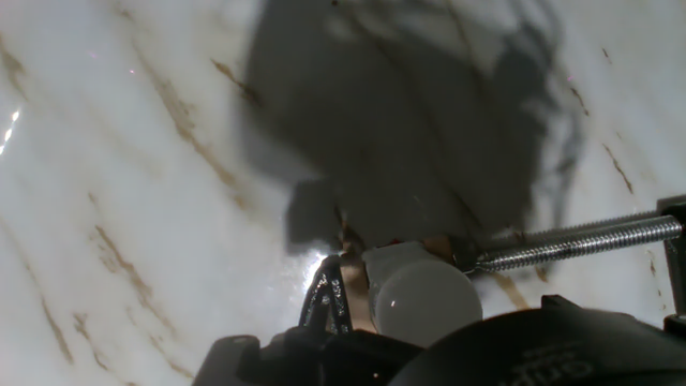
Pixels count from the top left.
Please report the distance between the lens and the bulb seen at (424, 301). 21.3 cm
What is the depth value of the spot at (105, 330)? 32.0 cm
Tell me the distance from the viewpoint to the clamp screw seen at (579, 242). 30.7 cm
Could you estimate how far the spot at (87, 297) is from the camera? 32.0 cm
Give the depth of the spot at (178, 157) relative to the camera. 32.0 cm
More than 20 cm between the camera and the spot at (646, 310)? yes
